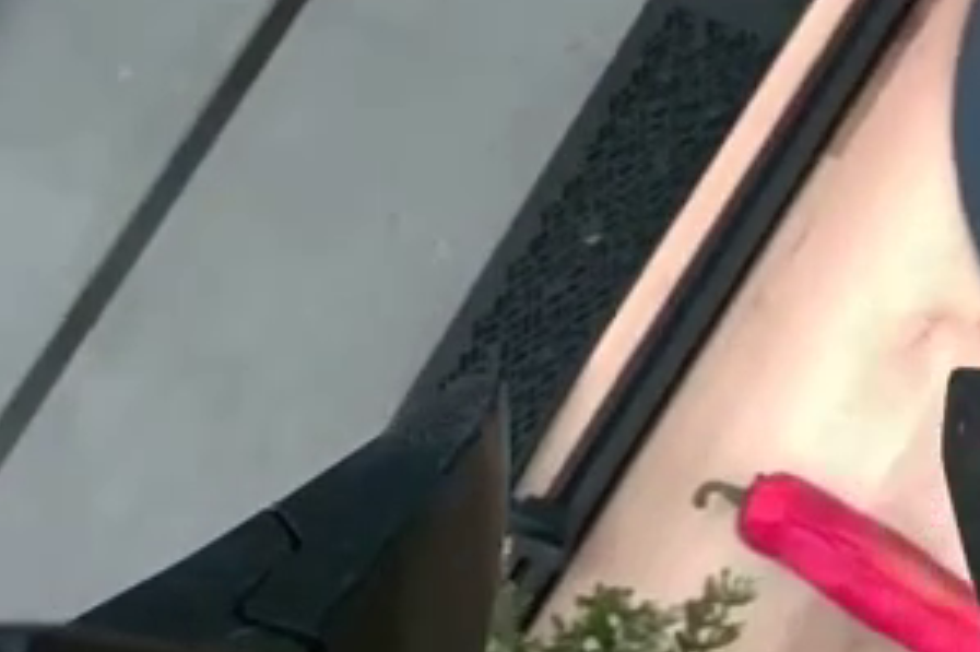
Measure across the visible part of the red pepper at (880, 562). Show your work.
Actual size ≈ 3.6 cm
Edge pixels: (846, 614), (900, 533)
Size in the image = √((900 - 846)² + (614 - 533)²) = 97 px
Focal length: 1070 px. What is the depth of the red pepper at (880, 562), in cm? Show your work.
Distance from the camera = focal length × actual size / size in the image = 1070 × 3.6 / 97 = 39.7 cm
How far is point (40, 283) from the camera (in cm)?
193.9
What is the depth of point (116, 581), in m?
1.650
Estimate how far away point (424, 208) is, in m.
1.628
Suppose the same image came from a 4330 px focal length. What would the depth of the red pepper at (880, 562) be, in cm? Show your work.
Distance from the camera = focal length × actual size / size in the image = 4330 × 3.6 / 97 = 160.7 cm
